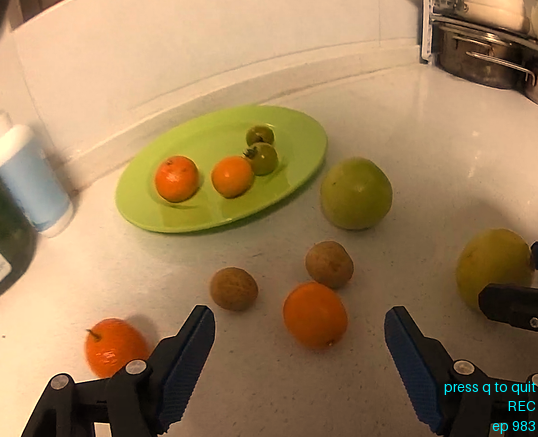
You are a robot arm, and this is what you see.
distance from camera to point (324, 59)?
42.6cm
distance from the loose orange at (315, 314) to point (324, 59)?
43.5cm
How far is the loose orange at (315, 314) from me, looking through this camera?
13.2cm
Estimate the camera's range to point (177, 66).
33.8cm
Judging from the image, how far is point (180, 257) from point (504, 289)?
20.9cm
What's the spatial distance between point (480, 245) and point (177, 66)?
38.7cm
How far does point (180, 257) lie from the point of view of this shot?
21.2cm
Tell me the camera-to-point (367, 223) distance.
18.3cm
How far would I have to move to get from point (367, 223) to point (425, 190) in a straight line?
8.3cm
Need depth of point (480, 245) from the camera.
12.6cm
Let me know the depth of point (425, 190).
22.0cm
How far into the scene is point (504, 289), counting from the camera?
9.4cm
